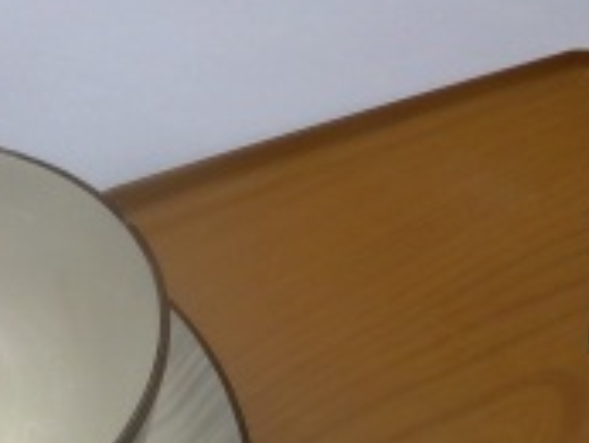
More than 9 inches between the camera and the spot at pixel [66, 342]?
no

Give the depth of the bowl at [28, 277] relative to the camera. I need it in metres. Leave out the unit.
0.173

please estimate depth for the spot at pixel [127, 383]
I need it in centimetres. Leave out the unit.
14.7

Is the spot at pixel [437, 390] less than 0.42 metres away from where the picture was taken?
yes

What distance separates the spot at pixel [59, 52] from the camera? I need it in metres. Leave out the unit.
0.363

